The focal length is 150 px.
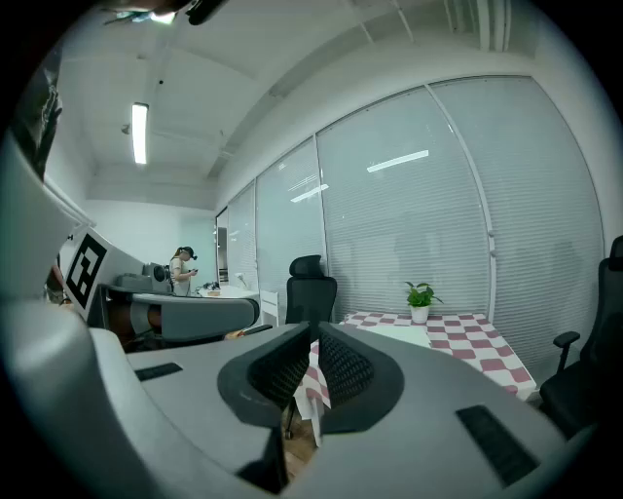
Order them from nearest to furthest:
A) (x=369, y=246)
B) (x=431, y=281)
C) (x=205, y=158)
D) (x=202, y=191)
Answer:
(x=431, y=281) < (x=369, y=246) < (x=205, y=158) < (x=202, y=191)

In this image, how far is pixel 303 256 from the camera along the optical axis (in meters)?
1.239

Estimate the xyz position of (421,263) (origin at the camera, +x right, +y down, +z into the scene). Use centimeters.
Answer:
(64.9, 8.7, 76.9)

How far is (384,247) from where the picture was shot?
3.009 feet

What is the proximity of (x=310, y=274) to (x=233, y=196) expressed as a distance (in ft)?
7.631

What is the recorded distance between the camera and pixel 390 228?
0.889m

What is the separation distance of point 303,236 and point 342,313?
74.4cm

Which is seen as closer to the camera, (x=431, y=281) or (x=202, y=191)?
(x=431, y=281)

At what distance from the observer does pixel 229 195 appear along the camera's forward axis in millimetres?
2624

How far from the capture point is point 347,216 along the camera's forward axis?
42.83 inches

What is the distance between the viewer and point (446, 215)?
67.6 centimetres

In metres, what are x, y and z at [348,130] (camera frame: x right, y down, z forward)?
(0.308, -1.051, 1.075)

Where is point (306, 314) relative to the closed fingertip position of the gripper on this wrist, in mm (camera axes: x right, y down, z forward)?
(-47, 455, 986)

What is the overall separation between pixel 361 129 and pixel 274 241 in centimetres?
139.4

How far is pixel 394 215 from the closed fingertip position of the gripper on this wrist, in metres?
0.973

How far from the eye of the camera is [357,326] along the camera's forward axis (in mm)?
748

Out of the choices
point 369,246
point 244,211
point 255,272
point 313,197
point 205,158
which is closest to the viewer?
point 369,246

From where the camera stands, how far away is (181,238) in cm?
271.2

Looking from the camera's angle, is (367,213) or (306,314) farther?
(306,314)

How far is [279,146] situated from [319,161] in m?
0.805

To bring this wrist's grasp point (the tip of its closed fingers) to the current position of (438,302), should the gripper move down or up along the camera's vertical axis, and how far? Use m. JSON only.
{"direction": "down", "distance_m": 0.262}

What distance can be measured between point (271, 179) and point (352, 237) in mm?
1333

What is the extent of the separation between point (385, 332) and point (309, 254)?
882 millimetres

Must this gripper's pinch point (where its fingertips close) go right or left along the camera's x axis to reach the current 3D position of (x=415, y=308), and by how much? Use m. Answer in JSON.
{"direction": "right", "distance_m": 0.539}

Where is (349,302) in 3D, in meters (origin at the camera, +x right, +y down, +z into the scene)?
(0.277, 0.403, 1.056)

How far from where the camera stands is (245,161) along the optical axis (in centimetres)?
226.7

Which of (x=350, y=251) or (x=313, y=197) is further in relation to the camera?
(x=313, y=197)
